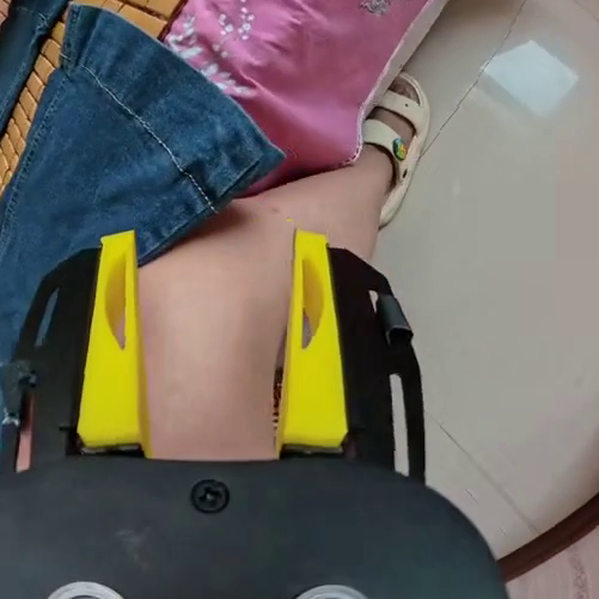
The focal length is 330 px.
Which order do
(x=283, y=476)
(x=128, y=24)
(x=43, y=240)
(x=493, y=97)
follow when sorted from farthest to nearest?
(x=493, y=97) → (x=43, y=240) → (x=128, y=24) → (x=283, y=476)

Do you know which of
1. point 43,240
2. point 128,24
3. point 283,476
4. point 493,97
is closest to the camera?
point 283,476

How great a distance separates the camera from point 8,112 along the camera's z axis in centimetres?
26.1

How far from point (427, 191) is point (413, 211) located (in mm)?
45

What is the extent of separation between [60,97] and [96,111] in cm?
7.0

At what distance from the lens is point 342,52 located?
0.797 feet

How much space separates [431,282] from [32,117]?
2.202 ft

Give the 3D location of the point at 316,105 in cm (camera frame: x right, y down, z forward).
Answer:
(2.2, -16.9, 26.9)

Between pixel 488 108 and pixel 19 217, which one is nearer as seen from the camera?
pixel 19 217

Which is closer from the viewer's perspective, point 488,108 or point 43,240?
point 43,240

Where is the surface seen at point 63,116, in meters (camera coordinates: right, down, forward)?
(-0.201, -0.156, 0.212)

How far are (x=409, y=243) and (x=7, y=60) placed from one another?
28.65 inches

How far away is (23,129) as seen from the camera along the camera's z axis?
0.832 ft

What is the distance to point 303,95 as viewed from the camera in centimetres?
24.4

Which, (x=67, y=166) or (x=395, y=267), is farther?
(x=395, y=267)

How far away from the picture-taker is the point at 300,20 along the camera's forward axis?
0.590 feet

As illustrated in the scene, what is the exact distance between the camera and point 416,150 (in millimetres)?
560

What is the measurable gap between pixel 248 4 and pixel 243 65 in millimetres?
45

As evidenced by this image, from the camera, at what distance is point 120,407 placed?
6.3 cm

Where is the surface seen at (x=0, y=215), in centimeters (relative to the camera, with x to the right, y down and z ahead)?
(-33.6, -8.3, 27.1)

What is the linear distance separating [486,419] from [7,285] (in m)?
0.806

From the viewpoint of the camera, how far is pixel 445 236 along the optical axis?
23.61 inches

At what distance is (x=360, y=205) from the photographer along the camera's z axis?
0.353 m
